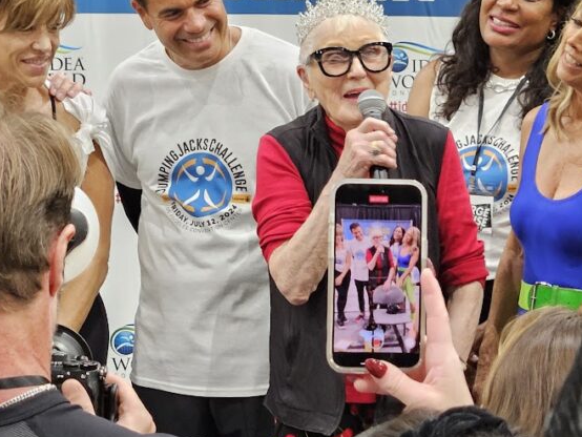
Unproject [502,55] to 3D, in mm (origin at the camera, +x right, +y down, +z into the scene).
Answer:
(535, -413, 3096)

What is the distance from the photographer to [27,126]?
130cm

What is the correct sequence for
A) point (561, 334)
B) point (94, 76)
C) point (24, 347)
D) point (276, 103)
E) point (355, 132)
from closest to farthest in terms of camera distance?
1. point (24, 347)
2. point (561, 334)
3. point (355, 132)
4. point (276, 103)
5. point (94, 76)

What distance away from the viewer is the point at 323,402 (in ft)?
7.82

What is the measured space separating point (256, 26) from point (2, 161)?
9.67ft

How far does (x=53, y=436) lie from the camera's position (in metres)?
1.18

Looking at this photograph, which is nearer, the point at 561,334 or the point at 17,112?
the point at 17,112

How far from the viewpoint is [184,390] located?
9.77 feet

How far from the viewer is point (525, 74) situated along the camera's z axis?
306 centimetres

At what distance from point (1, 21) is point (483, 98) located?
121 cm

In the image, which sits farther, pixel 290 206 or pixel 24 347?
pixel 290 206

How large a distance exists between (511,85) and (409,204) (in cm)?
96

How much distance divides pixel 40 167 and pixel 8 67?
4.82 feet

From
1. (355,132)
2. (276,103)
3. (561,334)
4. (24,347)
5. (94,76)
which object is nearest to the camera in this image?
(24,347)

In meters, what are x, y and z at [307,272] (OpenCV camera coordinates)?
(0.03, 0.10, 2.33)

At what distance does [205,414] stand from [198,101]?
2.51 ft

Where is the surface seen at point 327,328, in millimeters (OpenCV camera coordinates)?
(68, 207, 2327)

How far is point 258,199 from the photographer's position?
8.27 feet

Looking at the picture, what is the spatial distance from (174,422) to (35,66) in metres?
0.94

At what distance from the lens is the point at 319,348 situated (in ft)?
7.89

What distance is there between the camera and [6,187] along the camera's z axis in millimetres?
1244

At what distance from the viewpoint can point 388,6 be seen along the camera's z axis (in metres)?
4.21

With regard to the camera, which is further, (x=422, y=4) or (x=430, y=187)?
(x=422, y=4)
